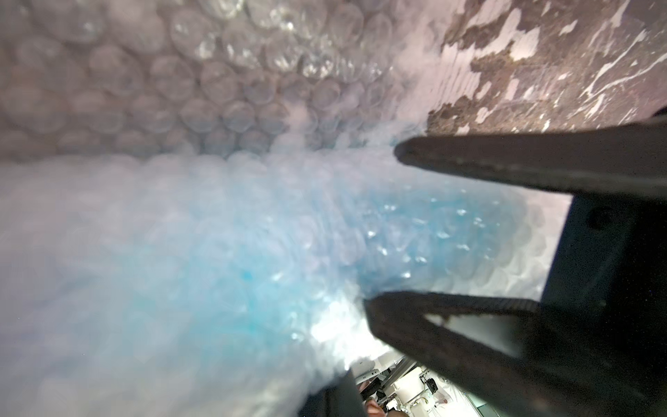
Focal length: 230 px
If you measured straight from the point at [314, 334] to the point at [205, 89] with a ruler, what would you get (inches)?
About 2.8 inches.
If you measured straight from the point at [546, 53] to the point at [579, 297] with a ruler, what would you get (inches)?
About 4.8 inches.
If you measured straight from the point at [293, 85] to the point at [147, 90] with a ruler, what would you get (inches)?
About 1.6 inches.
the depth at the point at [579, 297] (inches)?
It's about 3.2 inches away.
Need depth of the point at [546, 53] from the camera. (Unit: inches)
It's 5.0 inches away.
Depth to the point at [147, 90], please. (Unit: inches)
Depth: 2.4 inches.
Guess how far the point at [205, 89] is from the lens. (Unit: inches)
It's about 2.6 inches away.
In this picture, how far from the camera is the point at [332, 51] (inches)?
That's 3.0 inches.
